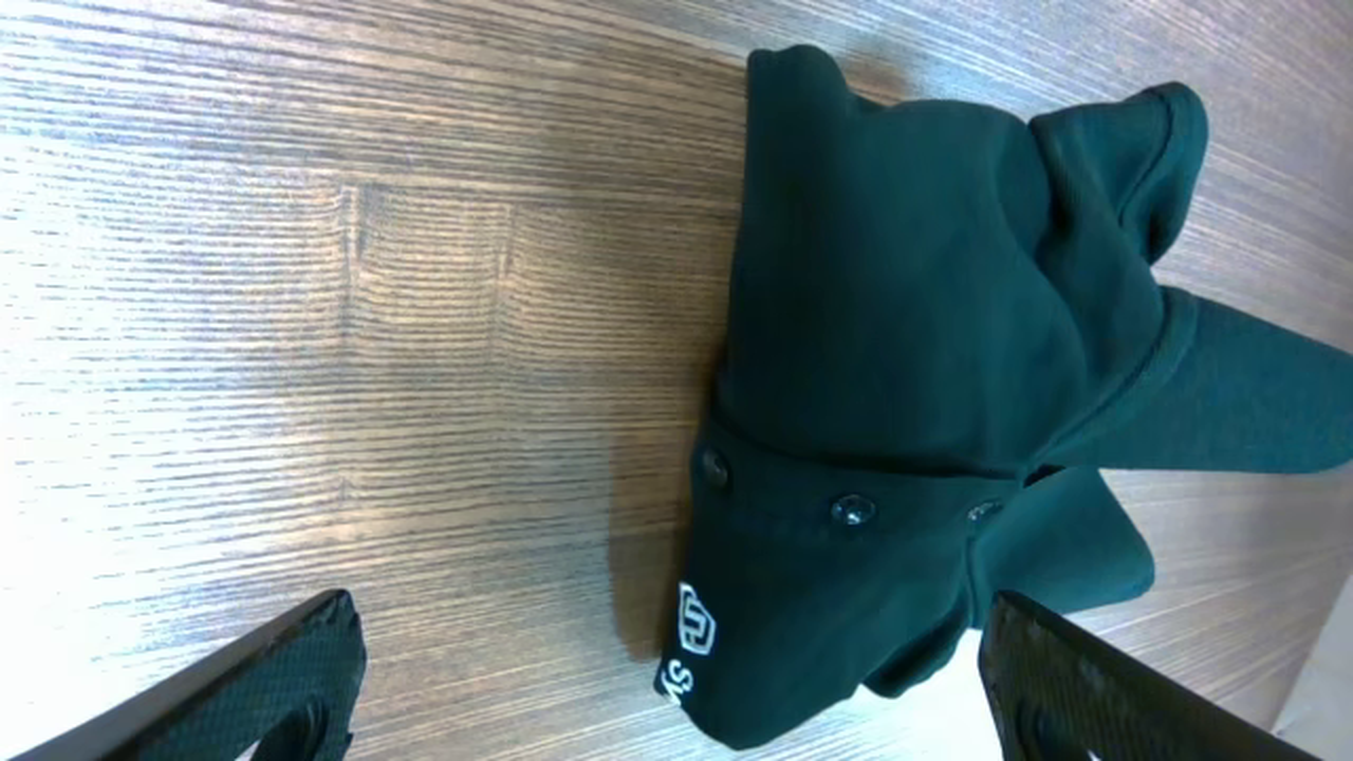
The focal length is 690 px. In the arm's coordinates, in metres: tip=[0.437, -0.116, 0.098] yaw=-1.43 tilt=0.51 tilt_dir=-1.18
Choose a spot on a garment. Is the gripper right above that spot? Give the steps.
Garment: pixel (969, 358)
Going straight down, the gripper lands at: (482, 388)
Gap right in the picture ≈ 0.102 m
Gap up in the picture ≈ 0.015 m
Picture right, in the arm's axes = (cos(yaw), sin(yaw)) = (cos(-1.43), sin(-1.43)) = (0.140, -0.990)
Picture up, in the arm's axes = (-sin(yaw), cos(yaw)) = (0.990, 0.140)
Move = gap right × picture right + gap up × picture up = 0.102 × (0.140, -0.990) + 0.015 × (0.990, 0.140) = (0.029, -0.099) m
New position = tip + move = (0.437, -0.116) + (0.029, -0.099) = (0.466, -0.215) m
Distance to move = √(0.029² + (-0.099)²) = 0.103 m
Lined up (within 0.02 m)? 0.103 ≥ 0.02, so no
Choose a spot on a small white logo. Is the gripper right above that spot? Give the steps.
Small white logo: pixel (698, 622)
Going straight down, the gripper lands at: (482, 388)
Gap right in the picture ≈ 0.057 m
Gap up in the picture ≈ -0.083 m
Picture right, in the arm's axes = (cos(yaw), sin(yaw)) = (cos(-1.43), sin(-1.43)) = (0.140, -0.990)
Picture up, in the arm's axes = (-sin(yaw), cos(yaw)) = (0.990, 0.140)
Move = gap right × picture right + gap up × picture up = 0.057 × (0.140, -0.990) + (-0.083) × (0.990, 0.140) = (-0.074, -0.068) m
New position = tip + move = (0.437, -0.116) + (-0.074, -0.068) = (0.363, -0.184) m
Distance to move = √((-0.074)² + (-0.068)²) = 0.100 m
Lined up (within 0.02 m)? 0.100 ≥ 0.02, so no
